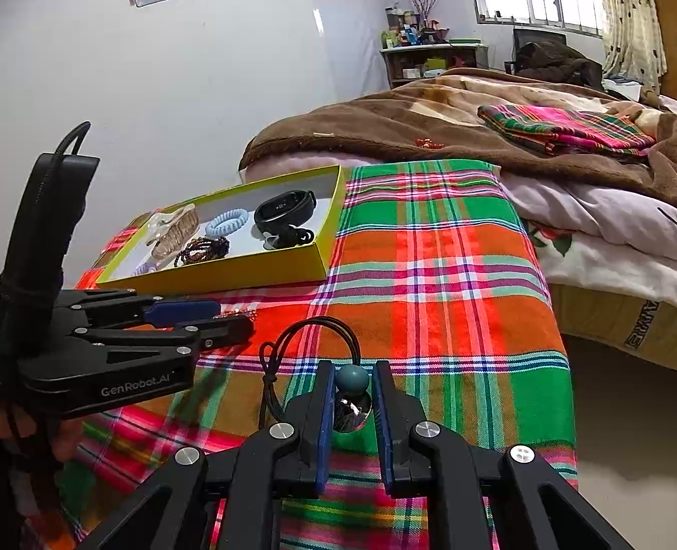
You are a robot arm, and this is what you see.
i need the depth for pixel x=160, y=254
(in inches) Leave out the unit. 12.2
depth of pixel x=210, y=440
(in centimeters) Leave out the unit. 14.8
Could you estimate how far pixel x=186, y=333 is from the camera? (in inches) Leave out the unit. 5.6
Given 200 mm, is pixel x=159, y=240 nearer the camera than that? no
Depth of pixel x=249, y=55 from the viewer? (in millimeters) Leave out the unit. 1089
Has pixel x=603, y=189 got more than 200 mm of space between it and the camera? yes
